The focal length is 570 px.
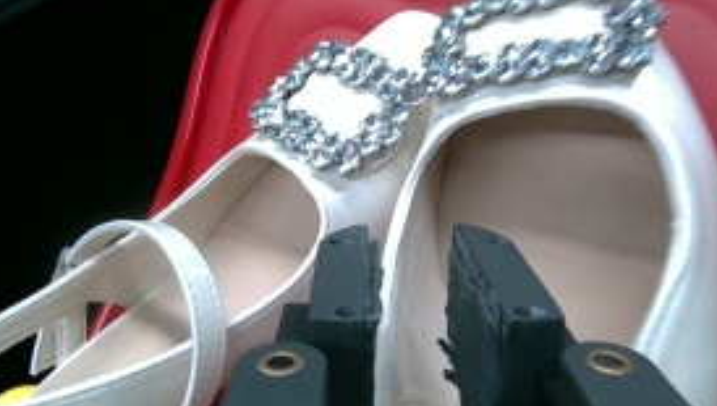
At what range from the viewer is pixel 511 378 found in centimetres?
7.7

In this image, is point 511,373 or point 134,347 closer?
point 511,373

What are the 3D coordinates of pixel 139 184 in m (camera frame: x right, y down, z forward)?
(-0.445, -0.036, 1.170)

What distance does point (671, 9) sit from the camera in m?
0.168

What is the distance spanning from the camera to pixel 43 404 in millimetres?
140

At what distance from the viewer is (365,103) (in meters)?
0.170

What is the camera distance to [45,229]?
3.453 ft

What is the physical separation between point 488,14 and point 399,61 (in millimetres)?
29

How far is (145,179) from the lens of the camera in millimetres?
1179

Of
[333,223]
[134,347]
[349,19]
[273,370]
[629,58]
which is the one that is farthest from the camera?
[349,19]

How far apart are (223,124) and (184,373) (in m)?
0.147

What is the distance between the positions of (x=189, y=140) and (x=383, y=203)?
0.140m

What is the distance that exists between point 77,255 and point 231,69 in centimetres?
12.9

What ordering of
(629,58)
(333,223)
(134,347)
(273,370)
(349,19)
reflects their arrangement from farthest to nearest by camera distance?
(349,19)
(134,347)
(333,223)
(629,58)
(273,370)

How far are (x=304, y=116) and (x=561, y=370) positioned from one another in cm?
11.9

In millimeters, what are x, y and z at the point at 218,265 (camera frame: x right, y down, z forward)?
(-50, 22, 202)

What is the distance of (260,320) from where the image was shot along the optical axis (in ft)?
0.503

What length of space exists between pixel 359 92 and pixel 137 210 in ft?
3.600

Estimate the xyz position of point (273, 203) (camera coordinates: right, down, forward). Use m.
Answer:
(-0.030, 0.000, 0.201)

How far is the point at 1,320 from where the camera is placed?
169mm

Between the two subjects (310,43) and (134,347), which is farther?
(310,43)

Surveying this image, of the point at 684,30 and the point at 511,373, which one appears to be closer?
the point at 511,373

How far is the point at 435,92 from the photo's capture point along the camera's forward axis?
163 mm
